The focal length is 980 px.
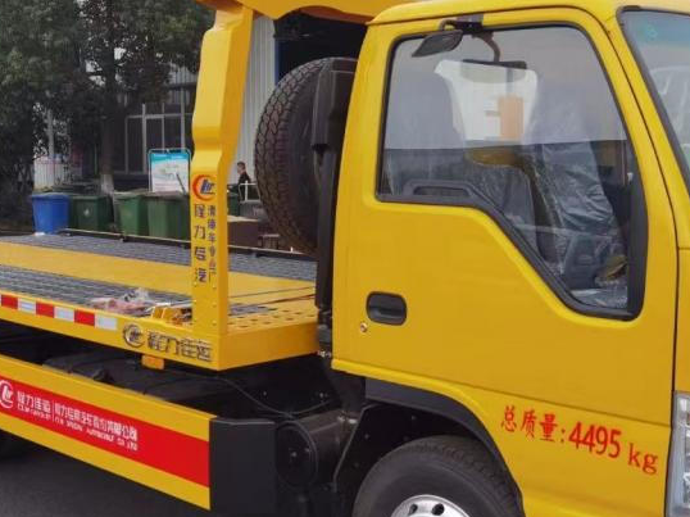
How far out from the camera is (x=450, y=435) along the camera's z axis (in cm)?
349

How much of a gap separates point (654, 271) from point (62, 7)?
19.4m

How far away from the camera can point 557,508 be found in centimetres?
302

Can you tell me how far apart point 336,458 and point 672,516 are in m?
1.41

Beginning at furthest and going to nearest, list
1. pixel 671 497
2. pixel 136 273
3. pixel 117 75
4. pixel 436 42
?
1. pixel 117 75
2. pixel 136 273
3. pixel 436 42
4. pixel 671 497

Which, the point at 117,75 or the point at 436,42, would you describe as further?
the point at 117,75

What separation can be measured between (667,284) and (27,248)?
17.9 ft

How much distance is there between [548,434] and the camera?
3019 mm

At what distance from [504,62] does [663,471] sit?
1391 millimetres

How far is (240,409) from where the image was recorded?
4330 mm

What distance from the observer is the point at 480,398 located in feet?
10.5

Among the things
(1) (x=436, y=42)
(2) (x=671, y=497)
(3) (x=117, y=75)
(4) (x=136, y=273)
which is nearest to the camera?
(2) (x=671, y=497)

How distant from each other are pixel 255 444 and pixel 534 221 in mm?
1446

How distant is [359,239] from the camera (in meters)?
3.51

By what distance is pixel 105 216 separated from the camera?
53.8 feet

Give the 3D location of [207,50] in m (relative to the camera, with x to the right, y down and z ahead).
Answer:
(-0.53, -0.80, 3.79)

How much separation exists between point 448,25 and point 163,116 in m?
24.3

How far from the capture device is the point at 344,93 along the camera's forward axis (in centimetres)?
378

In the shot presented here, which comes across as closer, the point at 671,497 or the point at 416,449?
the point at 671,497

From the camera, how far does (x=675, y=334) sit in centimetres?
274

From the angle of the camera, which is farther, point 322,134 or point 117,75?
point 117,75

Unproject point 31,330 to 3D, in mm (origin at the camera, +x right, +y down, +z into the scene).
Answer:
(-1728, 397, 5385)

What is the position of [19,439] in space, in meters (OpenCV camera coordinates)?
(-2.04, 1.13, 6.10)
